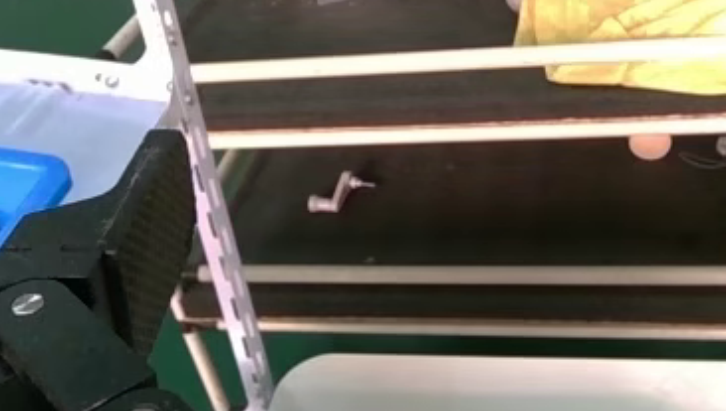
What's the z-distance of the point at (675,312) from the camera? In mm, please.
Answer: around 1478mm
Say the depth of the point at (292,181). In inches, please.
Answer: around 68.9in
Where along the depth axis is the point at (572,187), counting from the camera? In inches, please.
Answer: around 68.3in
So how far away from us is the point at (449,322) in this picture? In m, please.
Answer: around 1.489m
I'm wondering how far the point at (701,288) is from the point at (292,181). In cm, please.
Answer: around 79.9cm
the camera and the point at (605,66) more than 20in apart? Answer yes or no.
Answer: yes
